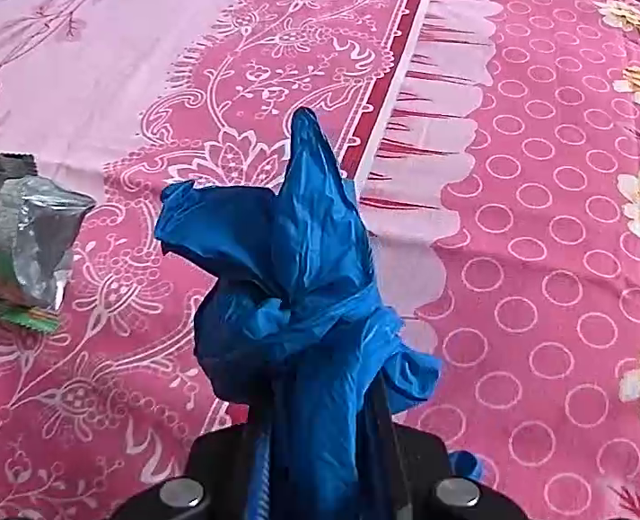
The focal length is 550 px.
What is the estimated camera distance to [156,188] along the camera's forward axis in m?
0.250

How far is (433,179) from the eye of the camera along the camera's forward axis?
0.754 feet

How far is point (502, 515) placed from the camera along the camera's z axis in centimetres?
7.3

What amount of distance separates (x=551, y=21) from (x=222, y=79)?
202mm

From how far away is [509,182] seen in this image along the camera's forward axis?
0.728ft

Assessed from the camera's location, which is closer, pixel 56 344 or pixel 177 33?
pixel 56 344

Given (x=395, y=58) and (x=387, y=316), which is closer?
(x=387, y=316)

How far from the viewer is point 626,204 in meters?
0.206

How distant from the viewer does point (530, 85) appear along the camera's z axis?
258 millimetres

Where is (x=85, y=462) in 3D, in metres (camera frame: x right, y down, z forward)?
(-0.084, 0.073, 0.176)

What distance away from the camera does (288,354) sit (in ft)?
0.356

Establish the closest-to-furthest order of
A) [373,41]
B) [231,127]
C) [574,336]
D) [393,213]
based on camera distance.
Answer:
[574,336] < [393,213] < [231,127] < [373,41]

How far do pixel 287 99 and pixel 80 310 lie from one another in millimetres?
148

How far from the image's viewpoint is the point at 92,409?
0.190 metres

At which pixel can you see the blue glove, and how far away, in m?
(293,310), 0.113 m

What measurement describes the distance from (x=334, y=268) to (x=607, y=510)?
11.3cm

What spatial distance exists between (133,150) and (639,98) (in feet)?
0.878

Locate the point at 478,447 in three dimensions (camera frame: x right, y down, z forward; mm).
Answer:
(49, 58, 159)
